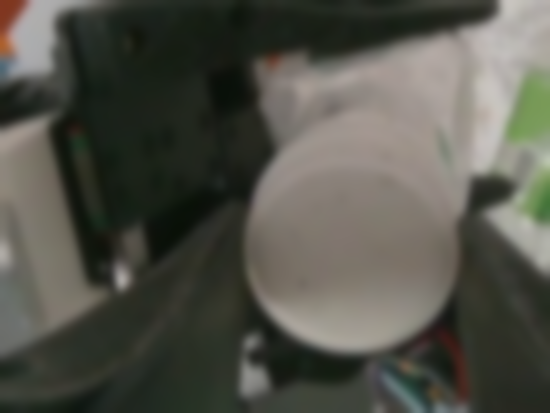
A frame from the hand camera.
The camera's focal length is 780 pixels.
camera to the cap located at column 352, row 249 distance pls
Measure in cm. 14.5cm.
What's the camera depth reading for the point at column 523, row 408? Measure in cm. 7.9cm.
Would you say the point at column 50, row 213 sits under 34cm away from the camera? Yes.
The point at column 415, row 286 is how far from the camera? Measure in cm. 14.7cm.
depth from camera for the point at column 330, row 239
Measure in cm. 14.5cm.
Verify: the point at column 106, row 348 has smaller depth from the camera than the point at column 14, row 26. Yes.
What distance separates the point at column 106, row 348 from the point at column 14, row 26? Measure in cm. 68.1cm.
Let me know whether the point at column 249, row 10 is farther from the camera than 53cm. No.
